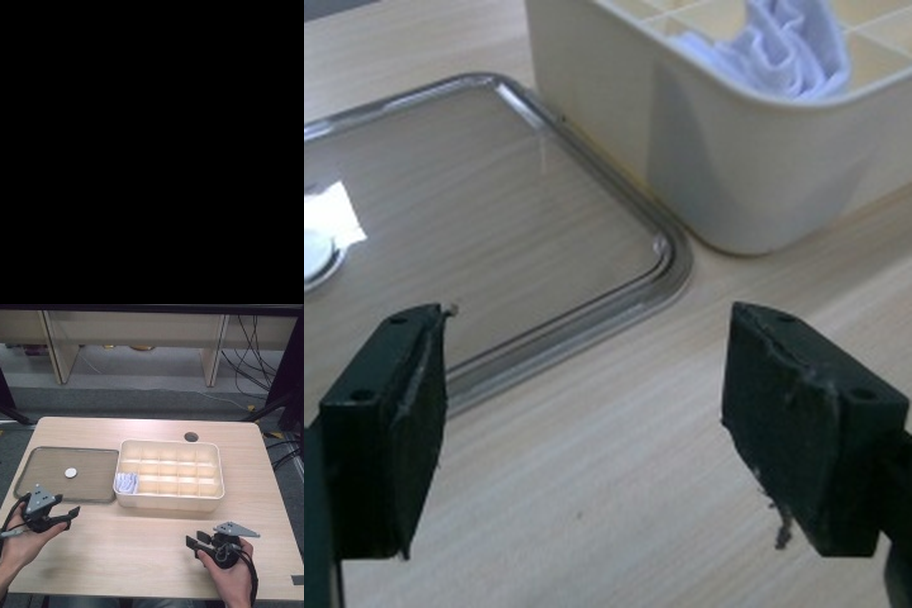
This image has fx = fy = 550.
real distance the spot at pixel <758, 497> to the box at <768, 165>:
113 mm
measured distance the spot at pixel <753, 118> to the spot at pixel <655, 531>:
136 mm
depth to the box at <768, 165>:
203 mm
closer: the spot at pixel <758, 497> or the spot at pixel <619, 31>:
The spot at pixel <758, 497>
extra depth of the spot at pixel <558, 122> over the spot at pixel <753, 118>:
110 mm
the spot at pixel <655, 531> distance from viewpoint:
167 mm
